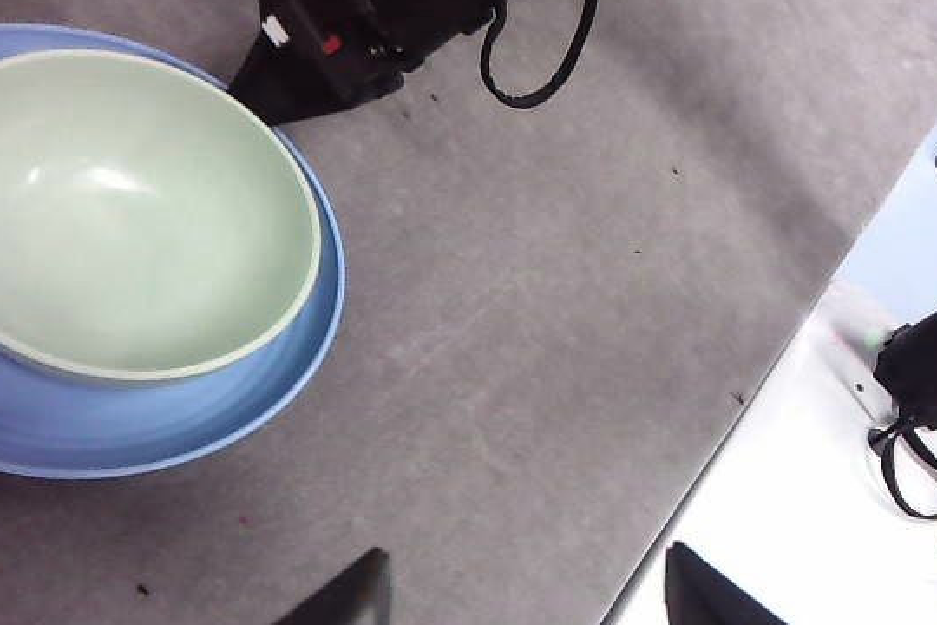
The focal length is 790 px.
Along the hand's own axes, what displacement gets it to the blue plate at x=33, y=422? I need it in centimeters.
left 16.2, down 3.2 and forward 13.0
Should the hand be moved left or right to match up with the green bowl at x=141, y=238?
left
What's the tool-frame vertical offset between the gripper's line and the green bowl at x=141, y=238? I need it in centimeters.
up 1.4
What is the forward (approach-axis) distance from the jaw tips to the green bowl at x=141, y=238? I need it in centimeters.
20.4
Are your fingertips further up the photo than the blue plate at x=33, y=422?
nope
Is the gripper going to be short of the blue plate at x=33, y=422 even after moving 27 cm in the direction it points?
nope
